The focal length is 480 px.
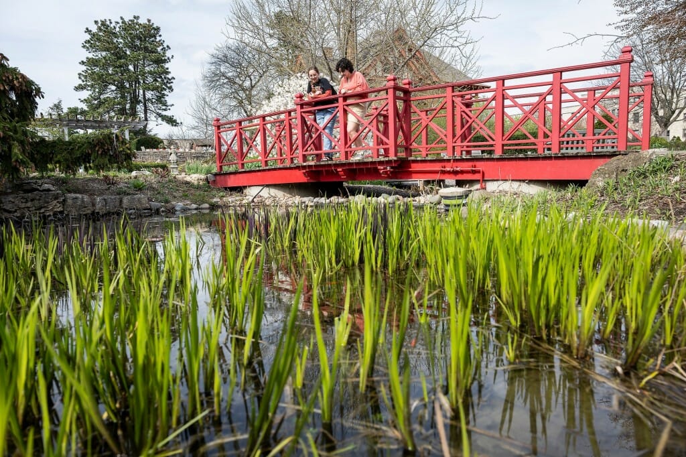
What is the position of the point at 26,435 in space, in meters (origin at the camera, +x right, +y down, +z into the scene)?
(-0.79, 0.52, 1.20)

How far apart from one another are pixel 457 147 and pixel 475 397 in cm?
734

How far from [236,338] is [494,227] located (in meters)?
1.21

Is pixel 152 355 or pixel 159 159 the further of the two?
pixel 159 159

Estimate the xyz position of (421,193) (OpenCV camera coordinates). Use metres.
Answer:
(1.51, -0.66, 9.25)

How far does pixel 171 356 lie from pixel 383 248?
1598 mm

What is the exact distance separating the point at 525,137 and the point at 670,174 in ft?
37.4

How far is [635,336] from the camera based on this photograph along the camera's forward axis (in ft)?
5.52

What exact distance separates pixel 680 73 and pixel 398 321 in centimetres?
2707

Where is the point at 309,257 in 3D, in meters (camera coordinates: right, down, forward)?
(-0.19, 0.17, 2.81)

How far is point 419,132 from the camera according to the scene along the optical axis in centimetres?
884

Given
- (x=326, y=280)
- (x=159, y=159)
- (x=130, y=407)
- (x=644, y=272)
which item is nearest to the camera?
(x=130, y=407)

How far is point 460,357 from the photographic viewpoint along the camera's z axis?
1.24 m

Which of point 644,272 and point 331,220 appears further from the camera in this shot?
point 331,220

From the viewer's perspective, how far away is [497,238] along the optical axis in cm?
196

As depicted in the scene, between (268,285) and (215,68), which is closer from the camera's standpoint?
(268,285)

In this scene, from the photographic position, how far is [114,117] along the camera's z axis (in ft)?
100

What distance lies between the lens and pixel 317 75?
858cm

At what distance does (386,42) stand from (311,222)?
12.0 meters

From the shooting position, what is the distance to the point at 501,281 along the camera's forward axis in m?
1.91

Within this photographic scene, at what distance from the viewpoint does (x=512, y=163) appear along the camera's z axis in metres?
7.44

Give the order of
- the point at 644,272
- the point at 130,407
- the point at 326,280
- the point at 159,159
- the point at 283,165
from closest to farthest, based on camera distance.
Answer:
the point at 130,407, the point at 644,272, the point at 326,280, the point at 283,165, the point at 159,159

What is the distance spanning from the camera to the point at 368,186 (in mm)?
11695
